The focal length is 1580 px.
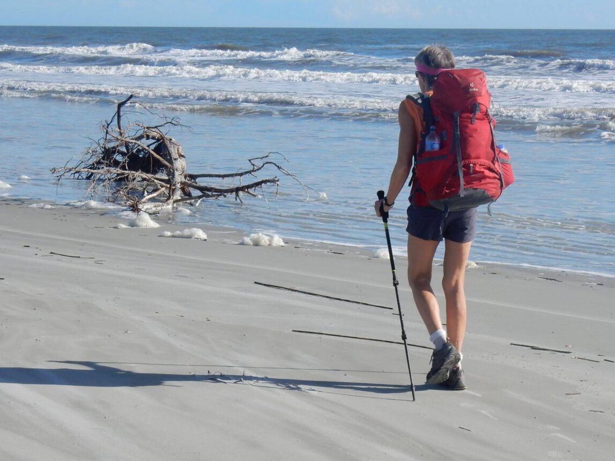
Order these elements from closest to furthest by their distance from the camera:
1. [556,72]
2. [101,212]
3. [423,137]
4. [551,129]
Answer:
[423,137], [101,212], [551,129], [556,72]

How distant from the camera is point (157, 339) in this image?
827 centimetres

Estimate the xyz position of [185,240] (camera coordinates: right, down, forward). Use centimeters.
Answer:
(-112, 10, 1442)

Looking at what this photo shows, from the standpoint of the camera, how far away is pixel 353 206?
18.1 metres

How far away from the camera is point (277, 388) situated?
280 inches

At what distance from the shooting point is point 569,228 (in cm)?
1603

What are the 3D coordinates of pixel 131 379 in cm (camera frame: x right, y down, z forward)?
(-79, 67, 711)

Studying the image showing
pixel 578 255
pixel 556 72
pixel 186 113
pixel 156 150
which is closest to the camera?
pixel 578 255

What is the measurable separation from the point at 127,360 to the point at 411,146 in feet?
5.77

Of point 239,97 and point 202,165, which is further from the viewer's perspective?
point 239,97

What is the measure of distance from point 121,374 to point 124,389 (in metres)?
0.37

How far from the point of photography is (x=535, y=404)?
7.08 m

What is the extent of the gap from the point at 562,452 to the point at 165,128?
28482 millimetres

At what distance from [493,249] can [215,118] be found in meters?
24.8

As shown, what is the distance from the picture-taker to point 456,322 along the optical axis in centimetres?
764

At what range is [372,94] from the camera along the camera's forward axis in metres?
49.7

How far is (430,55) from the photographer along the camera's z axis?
7085mm

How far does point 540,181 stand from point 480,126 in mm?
14797

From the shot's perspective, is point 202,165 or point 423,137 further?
point 202,165

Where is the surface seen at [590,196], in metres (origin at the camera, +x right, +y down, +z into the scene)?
(3.42, -0.41, 19.11)

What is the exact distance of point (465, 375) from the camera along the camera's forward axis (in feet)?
25.6

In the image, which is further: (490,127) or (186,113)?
(186,113)

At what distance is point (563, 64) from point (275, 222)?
181 feet
